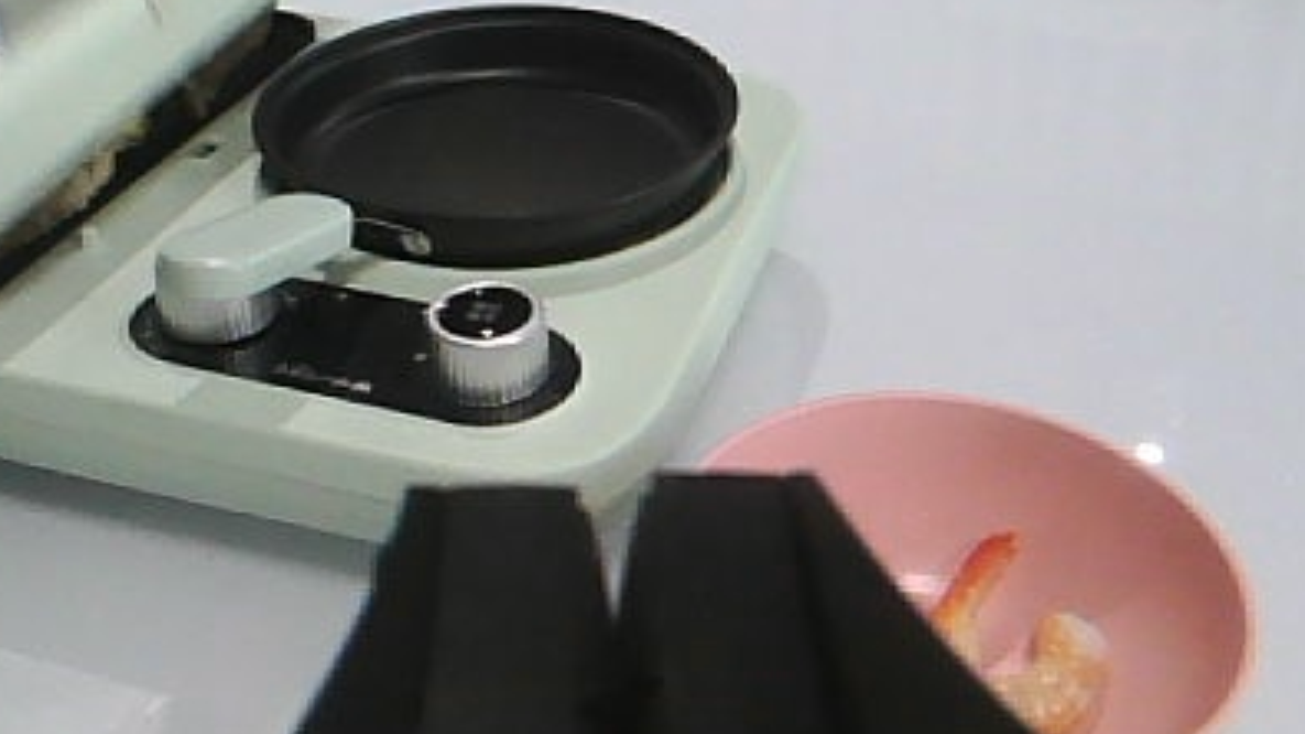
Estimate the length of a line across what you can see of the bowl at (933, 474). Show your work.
Physical span ≈ 12.1 cm
Edges: (841, 397), (1232, 713)
Span in pixels = √((1232 - 841)² + (713 - 397)²) = 503 px
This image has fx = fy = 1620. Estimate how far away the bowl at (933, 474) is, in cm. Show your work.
Distance from the camera = focal length × physical span / span in pixels = 1620 × 12.1 / 503 = 39.0 cm
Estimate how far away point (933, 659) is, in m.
0.087
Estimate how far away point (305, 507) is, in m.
0.435
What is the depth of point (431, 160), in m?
0.563
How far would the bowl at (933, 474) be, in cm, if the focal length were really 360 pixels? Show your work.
Distance from the camera = focal length × physical span / span in pixels = 360 × 12.1 / 503 = 8.7 cm
